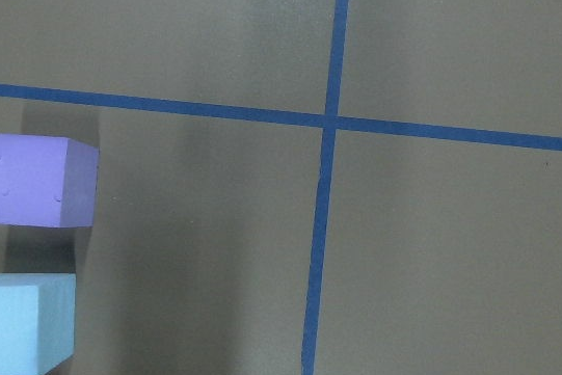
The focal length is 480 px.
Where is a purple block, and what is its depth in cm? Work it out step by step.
Position in the image: (33, 179)
Endpoints: (32, 225), (38, 136)
Apparent span = √((38 − 32)² + (225 − 136)²) = 89 px
Physical span ≈ 5.9 cm
Distance from the camera = focal length × physical span / apparent span = 480 × 5.9 / 89 = 31.8 cm
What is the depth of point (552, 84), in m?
0.369
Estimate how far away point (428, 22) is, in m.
0.378
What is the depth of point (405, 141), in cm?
36.9
